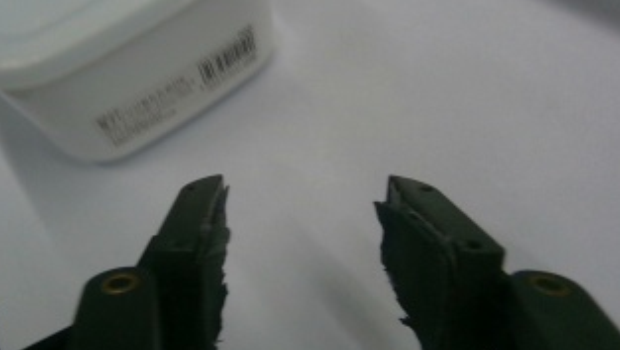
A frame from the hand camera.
Could you work out the distance between point (x=4, y=224) and point (x=321, y=62), in millimeters? No need to be exact. Just the number.
=> 151
Say the depth of point (x=321, y=62). (Unit: millimeters) No need to be exact. Just the number.
=> 194
the depth at point (x=4, y=224), in millimeters? No need to be exact. Just the number.
=> 164
How far is point (x=234, y=222) from me, looking through this camera, in millimeters? No need to be exact. Just the number.
=> 159
